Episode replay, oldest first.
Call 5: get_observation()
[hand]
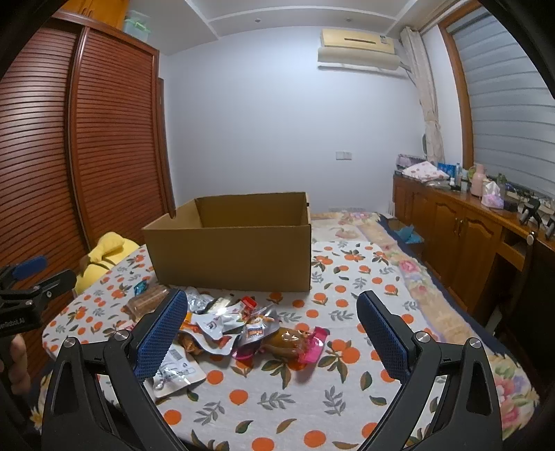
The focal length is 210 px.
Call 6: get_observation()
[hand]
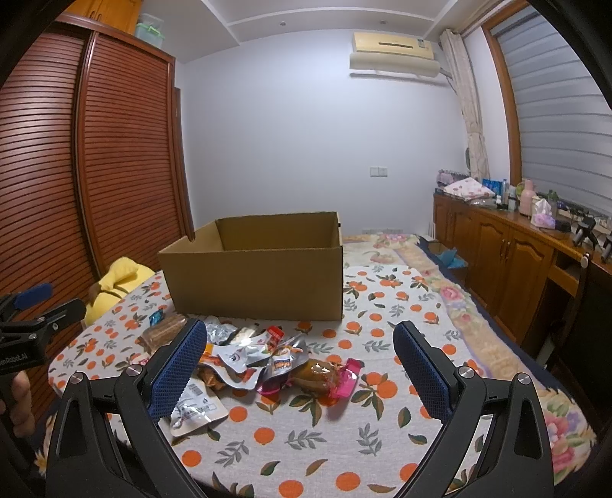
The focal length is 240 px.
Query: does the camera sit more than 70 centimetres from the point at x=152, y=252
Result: Yes
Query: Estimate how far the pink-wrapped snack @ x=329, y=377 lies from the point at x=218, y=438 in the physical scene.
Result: approx 13.6 centimetres
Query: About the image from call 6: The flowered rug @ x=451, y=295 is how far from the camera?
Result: Roughly 82.4 centimetres from the viewpoint.
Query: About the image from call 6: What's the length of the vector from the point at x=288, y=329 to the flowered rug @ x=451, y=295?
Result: Best guess: 80.6 centimetres.
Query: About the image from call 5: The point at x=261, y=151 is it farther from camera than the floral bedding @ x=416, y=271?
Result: Yes
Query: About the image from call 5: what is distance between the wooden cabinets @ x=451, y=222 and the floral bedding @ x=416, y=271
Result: 69.5 centimetres or so.
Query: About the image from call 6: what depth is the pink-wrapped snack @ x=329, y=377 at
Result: Around 22.1 centimetres.
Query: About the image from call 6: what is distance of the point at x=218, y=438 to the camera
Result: Around 17.5 centimetres.
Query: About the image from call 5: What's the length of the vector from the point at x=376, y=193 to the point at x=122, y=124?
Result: Approximately 237.6 centimetres.
